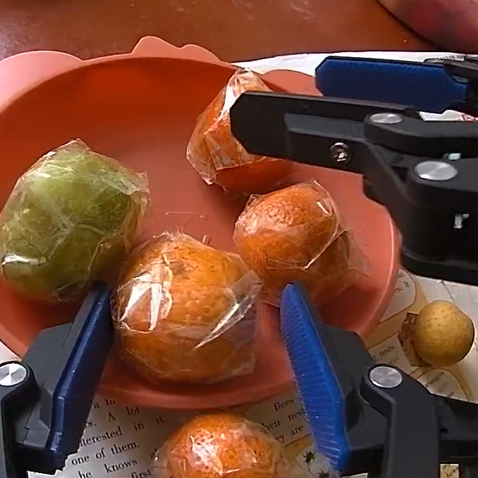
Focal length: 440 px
**Question:** In the image, to move the orange plastic bowl at (135, 106) to the green fruit at (68, 221), is the direction down or up?
**Answer:** down

**Question:** Which way, closer to the camera or farther from it, must the green fruit at (68, 221) be carried to arrive at the orange plastic bowl at (135, 106)?
**Answer:** farther

**Question:** Given a 8 cm finger opening, is the green fruit at (68, 221) too wide?
**Answer:** No

